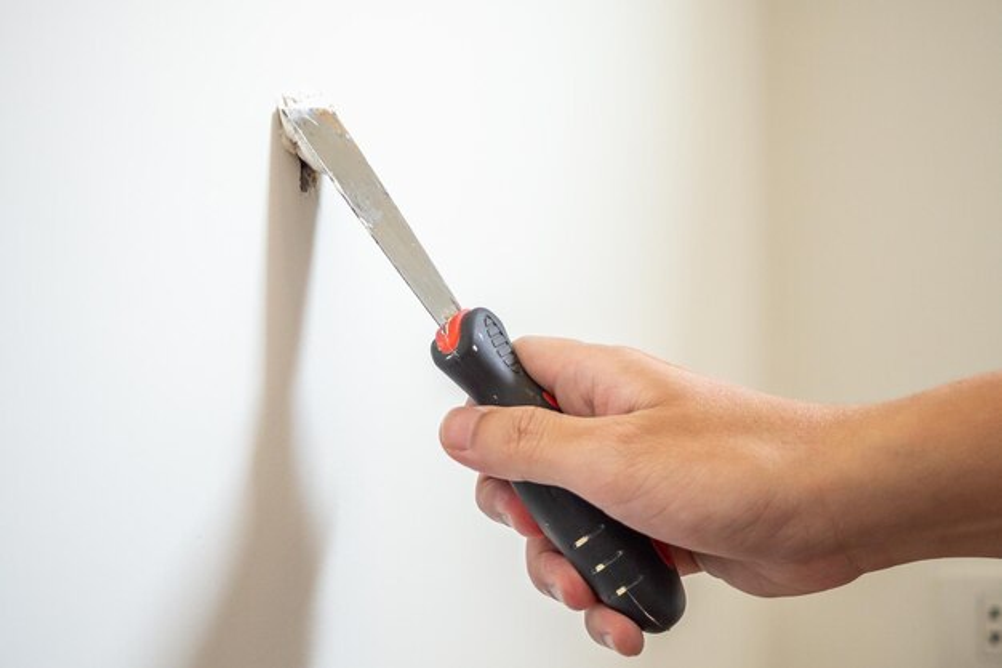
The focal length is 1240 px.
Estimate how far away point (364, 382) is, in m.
0.409
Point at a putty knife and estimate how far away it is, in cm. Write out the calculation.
Pixel: (490, 382)
Opposite edges: (293, 98), (663, 627)
Apparent size = √((663 − 293)² + (627 − 98)²) = 646 px
True size ≈ 20.0 cm
Depth = focal length × true size ÷ apparent size = 1240 × 20.0 ÷ 646 = 38.4 cm
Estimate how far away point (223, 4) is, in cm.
36.1
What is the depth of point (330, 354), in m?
0.398
